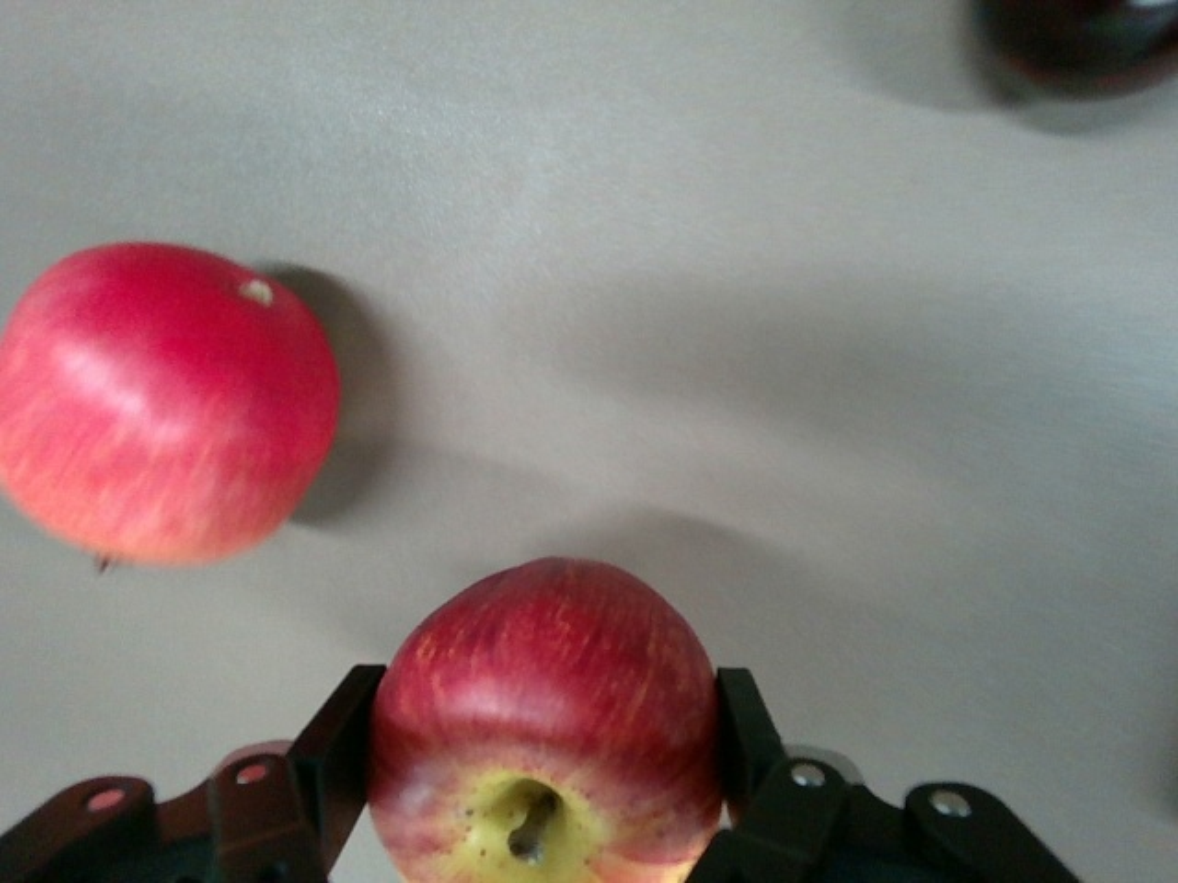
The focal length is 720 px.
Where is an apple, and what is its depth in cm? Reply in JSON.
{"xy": [542, 745], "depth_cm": 11.9}
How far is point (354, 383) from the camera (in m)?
0.213
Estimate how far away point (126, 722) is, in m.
0.258
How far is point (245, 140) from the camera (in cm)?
20.0
